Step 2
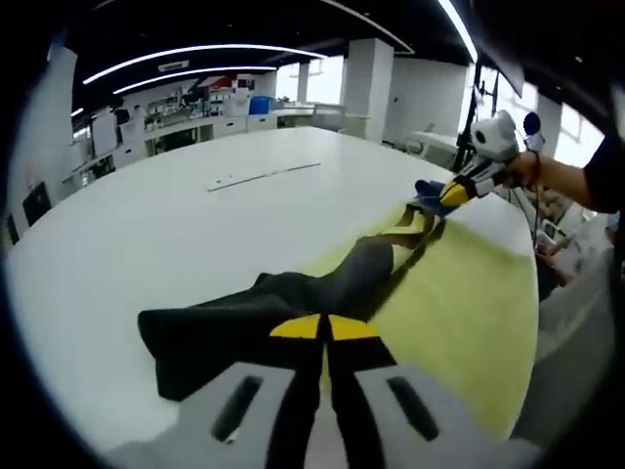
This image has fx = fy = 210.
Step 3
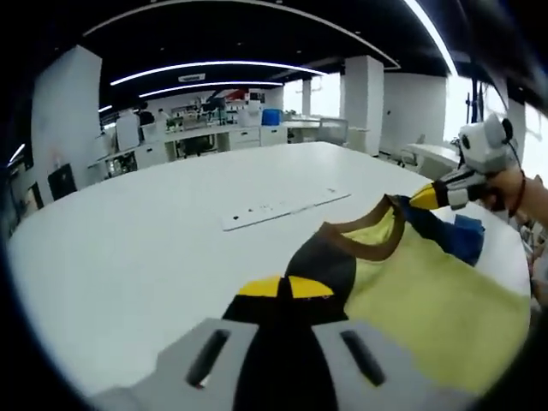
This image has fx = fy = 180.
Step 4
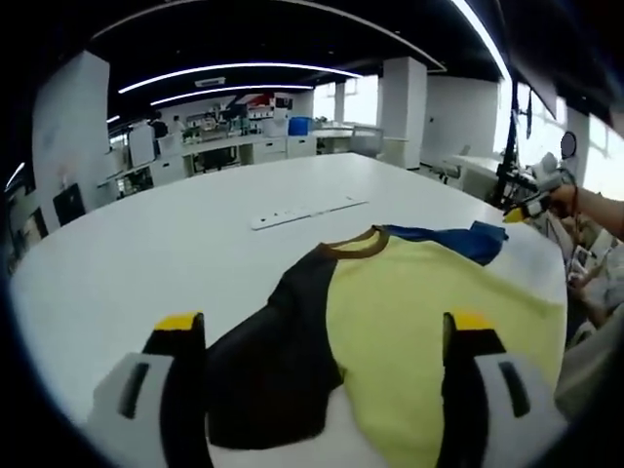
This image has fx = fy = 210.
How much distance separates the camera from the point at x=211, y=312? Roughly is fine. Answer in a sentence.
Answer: That's 22 centimetres.
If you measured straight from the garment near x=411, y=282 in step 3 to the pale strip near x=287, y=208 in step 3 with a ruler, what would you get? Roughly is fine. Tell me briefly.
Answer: About 26 centimetres.
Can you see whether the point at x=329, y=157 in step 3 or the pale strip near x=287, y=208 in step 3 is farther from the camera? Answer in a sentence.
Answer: The point at x=329, y=157 in step 3 is deeper.
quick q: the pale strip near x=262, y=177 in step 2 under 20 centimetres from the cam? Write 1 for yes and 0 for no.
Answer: 0
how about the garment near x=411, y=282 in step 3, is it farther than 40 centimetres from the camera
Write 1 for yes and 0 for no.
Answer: 0
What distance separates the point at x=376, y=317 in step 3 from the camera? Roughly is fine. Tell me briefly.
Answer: Depth: 13 centimetres.
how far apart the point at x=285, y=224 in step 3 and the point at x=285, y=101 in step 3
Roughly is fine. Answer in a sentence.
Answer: They're about 676 centimetres apart.
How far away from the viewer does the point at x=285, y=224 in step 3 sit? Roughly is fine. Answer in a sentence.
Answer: That's 30 centimetres.
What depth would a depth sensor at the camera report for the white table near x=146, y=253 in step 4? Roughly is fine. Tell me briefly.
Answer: 31 centimetres, roughly.
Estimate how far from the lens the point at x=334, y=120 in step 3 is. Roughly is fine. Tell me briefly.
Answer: Roughly 239 centimetres from the viewpoint.
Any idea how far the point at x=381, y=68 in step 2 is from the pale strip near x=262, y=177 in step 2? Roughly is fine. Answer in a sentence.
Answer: It's about 446 centimetres.
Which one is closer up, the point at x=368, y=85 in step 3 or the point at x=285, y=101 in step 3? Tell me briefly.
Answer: Closer: the point at x=368, y=85 in step 3
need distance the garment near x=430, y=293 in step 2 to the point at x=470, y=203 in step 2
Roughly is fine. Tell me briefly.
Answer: Around 37 centimetres, point to point.
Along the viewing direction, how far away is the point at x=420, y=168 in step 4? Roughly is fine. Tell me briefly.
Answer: Looks like 424 centimetres.
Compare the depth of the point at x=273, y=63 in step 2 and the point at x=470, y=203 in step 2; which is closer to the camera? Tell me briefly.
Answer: Looks like the point at x=470, y=203 in step 2.
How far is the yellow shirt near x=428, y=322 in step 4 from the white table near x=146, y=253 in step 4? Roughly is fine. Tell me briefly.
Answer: Straight line: 50 centimetres.
